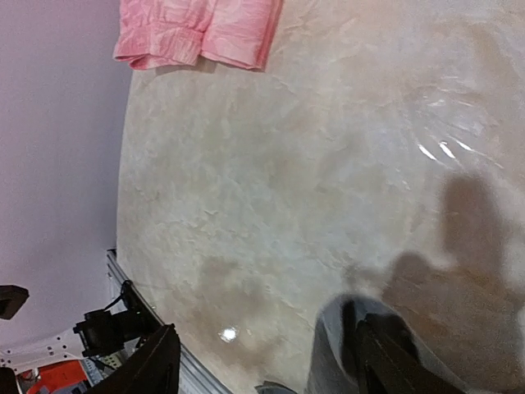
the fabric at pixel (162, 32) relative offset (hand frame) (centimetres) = left 11, up 14 and forward 25
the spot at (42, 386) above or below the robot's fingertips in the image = below
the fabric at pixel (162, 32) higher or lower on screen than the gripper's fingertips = higher
